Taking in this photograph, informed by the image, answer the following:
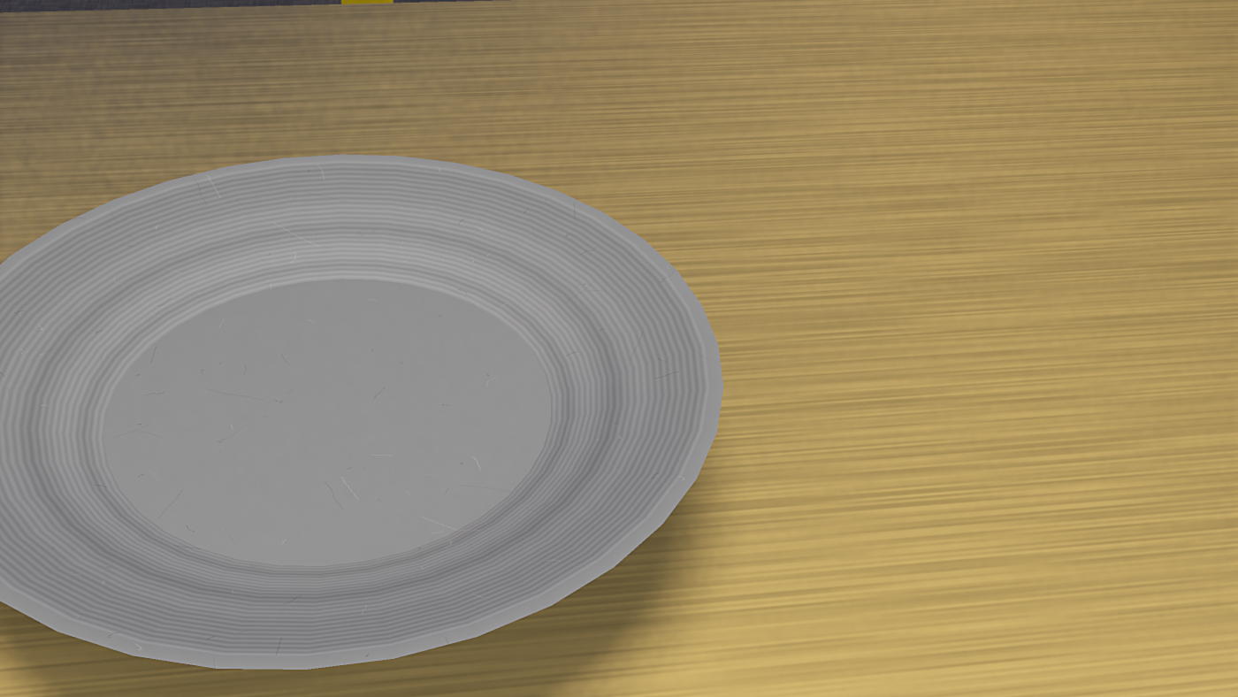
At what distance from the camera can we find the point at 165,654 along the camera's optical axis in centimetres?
26.5

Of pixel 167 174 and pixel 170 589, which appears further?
pixel 167 174

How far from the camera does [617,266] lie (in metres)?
0.373

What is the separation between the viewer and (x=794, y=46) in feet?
1.679

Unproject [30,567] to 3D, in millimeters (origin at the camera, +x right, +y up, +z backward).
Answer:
(-114, -42, -284)

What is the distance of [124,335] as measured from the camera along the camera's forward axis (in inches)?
14.03

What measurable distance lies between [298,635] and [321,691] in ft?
0.053

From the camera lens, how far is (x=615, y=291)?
1.206 ft

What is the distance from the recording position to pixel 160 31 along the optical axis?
499mm

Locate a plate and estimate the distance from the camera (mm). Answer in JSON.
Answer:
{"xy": [337, 410], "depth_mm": 342}

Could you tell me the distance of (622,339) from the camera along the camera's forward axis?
355 mm

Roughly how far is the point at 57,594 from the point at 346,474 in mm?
69

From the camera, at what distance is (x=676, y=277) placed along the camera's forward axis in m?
0.366

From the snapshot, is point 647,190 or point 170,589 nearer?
point 170,589

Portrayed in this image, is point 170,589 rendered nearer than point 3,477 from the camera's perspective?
Yes

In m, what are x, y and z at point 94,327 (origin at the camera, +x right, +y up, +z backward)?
(-0.127, 0.005, -0.354)

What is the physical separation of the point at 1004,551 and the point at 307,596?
0.150m

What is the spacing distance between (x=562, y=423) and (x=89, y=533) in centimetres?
10.6
